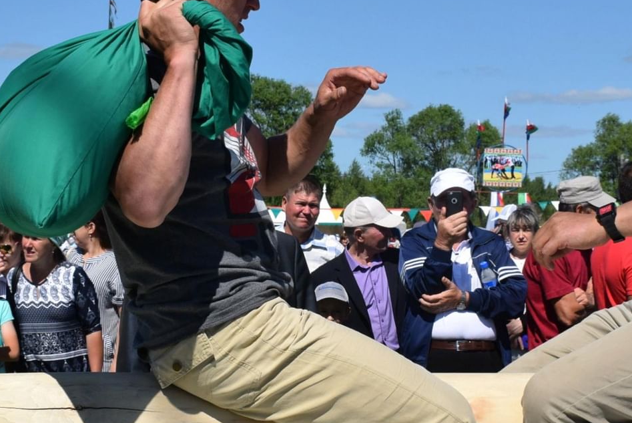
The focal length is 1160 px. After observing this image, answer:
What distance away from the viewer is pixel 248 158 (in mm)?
3164

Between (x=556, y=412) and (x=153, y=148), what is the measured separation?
4.13 ft

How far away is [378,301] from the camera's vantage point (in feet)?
22.0

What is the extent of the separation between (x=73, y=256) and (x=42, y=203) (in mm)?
6214

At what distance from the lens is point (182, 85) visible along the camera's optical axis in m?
2.68

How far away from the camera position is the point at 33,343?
6676mm

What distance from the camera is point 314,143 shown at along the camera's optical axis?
3.64 meters

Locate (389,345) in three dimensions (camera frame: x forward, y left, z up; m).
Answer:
(6.67, -0.43, -0.77)

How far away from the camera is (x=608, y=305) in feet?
19.4

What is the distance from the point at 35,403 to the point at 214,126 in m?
0.92

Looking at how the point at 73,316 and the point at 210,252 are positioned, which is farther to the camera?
the point at 73,316

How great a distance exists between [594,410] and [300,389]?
776 mm

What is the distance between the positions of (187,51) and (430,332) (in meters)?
4.06

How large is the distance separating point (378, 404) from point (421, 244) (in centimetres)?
368

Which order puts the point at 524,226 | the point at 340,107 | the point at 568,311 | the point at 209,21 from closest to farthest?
1. the point at 209,21
2. the point at 340,107
3. the point at 568,311
4. the point at 524,226

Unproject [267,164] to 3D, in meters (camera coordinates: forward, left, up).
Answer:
(3.68, 0.15, 0.15)

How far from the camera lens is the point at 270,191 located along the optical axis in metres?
3.69

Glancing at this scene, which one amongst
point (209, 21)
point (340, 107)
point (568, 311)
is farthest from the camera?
point (568, 311)

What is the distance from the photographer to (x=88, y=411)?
3.10m

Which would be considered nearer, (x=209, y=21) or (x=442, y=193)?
(x=209, y=21)

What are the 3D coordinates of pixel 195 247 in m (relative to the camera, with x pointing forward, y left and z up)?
(2.94, 0.30, -0.09)

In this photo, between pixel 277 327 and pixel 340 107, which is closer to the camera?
pixel 277 327

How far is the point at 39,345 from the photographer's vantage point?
667 centimetres
